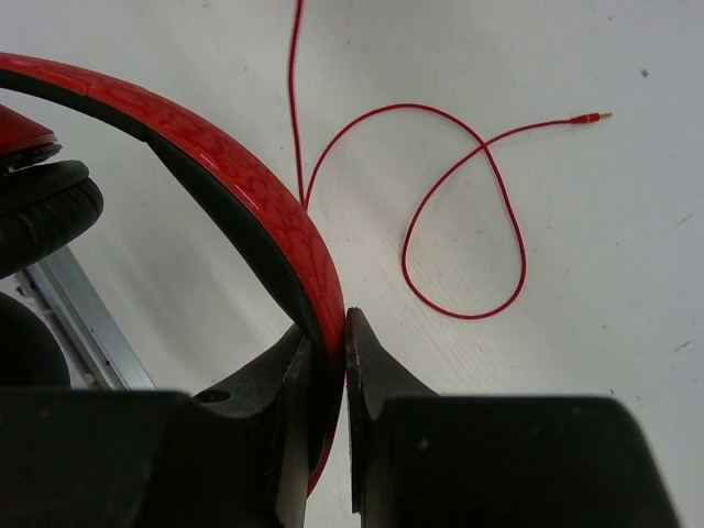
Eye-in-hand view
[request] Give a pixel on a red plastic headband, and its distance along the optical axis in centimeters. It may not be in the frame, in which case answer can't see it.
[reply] (253,198), 10.5 cm
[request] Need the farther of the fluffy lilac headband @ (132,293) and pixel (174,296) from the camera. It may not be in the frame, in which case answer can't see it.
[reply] can't see it
